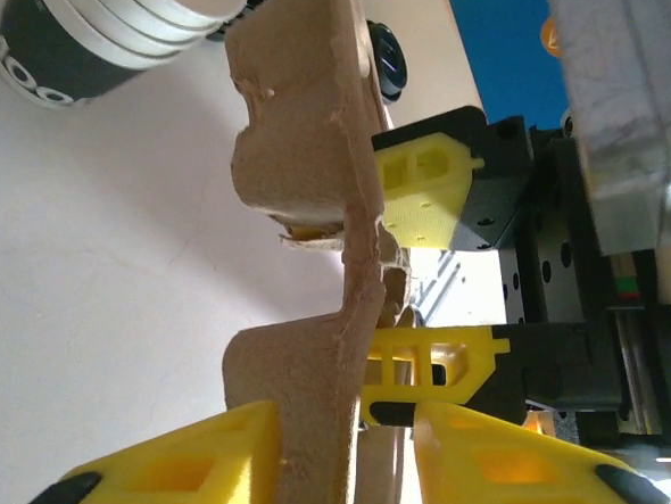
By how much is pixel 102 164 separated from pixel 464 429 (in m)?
0.331

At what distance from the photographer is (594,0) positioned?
0.064 m

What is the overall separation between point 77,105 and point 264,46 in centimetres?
24.8

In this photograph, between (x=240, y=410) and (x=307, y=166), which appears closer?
(x=240, y=410)

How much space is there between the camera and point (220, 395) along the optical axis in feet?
1.217

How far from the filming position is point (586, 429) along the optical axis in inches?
4.57

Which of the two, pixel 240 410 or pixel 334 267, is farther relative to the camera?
pixel 334 267

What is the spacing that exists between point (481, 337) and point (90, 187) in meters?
0.302

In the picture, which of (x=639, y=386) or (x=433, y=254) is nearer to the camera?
(x=639, y=386)

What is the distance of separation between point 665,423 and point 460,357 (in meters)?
0.048

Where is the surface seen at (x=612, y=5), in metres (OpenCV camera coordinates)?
(0.039, -0.035, 0.062)

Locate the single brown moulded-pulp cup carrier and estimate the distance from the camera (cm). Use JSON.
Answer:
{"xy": [305, 178], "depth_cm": 11.3}

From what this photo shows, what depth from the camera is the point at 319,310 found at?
492mm

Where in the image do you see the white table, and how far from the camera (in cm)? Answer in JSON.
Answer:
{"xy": [112, 280], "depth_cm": 31.8}

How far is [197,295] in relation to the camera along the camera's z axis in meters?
0.372

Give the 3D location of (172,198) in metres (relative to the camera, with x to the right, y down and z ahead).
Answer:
(-0.135, -0.044, 0.370)

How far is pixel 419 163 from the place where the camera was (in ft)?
0.452

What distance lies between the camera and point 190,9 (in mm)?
213

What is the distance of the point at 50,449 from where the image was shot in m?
0.269
